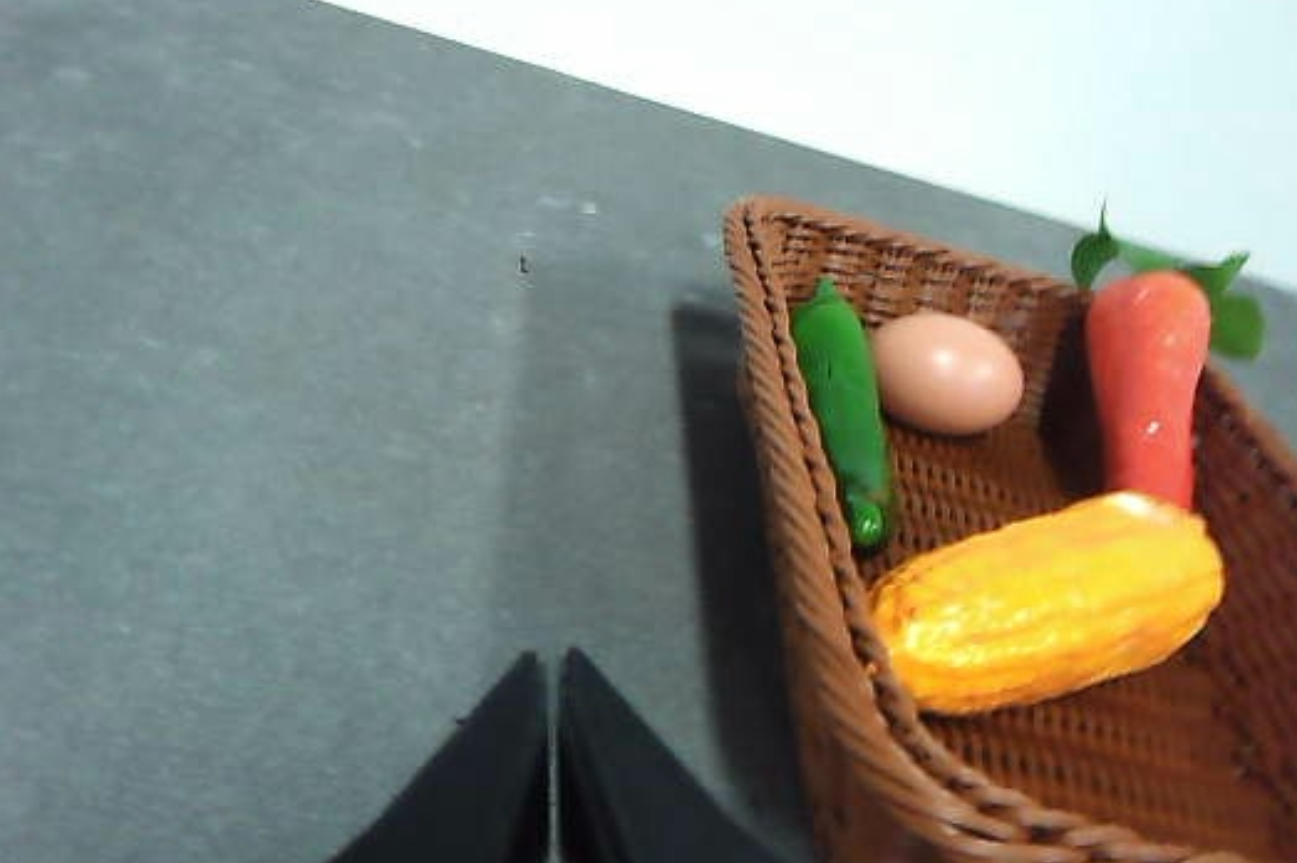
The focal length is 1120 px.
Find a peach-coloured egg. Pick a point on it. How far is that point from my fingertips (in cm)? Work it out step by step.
Where the fingertips would meet: at (563, 681), depth: about 12.3 cm
Peach-coloured egg: at (946, 375), depth: about 40.9 cm
Forward = object depth - fingertip depth = 40.9 - 12.3 = 28.6 cm
Right of the fingertips: about 14.1 cm
Down from the fingertips: about -4.2 cm
Total distance = sqrt(forward^2 + right^2 + down^2) = sqrt(28.6^2 + 14.1^2 + (-4.2)^2) = 32.2 cm
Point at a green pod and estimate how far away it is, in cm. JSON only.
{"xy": [841, 405], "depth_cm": 37.0}
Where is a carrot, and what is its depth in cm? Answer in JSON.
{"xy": [1146, 385], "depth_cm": 39.8}
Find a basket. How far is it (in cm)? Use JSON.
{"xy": [814, 559], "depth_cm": 25.3}
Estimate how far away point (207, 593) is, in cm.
28.1
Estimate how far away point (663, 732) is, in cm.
28.6
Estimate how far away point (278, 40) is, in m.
0.624
